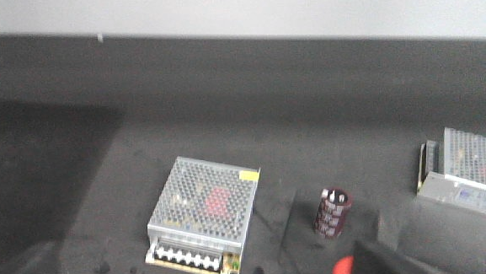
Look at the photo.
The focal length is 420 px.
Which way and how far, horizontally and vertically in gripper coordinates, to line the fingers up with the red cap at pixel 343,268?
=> Right: 11.4 centimetres, down: 13.1 centimetres.
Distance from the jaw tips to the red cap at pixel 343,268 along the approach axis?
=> About 18.0 centimetres.
